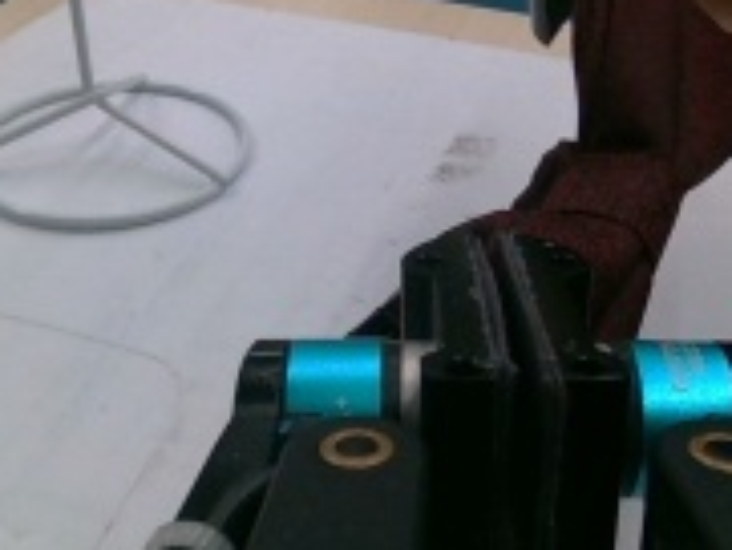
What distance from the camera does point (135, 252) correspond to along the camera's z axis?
14.71 inches

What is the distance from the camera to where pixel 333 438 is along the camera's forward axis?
0.072 m

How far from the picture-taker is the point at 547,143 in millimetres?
461

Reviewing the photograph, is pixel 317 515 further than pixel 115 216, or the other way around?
pixel 115 216

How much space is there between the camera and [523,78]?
52.0cm

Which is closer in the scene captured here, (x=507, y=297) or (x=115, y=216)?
(x=507, y=297)

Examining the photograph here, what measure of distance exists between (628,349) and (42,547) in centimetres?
22.4

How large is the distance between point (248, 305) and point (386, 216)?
85 millimetres

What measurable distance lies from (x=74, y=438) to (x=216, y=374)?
0.053 meters

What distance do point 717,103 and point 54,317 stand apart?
0.856ft

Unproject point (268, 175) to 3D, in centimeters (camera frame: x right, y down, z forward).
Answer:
(-4.6, -4.8, 42.4)

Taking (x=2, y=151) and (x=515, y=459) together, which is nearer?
(x=515, y=459)

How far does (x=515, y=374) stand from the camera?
0.082 m

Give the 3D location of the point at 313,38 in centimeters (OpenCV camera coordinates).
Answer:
(-3.3, -14.9, 55.2)

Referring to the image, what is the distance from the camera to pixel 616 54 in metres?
0.146

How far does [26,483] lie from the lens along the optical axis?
279 mm

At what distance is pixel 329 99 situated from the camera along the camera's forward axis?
48.9 cm

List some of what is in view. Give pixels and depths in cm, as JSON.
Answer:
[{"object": "cloth", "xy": [645, 86], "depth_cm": 14.5}]
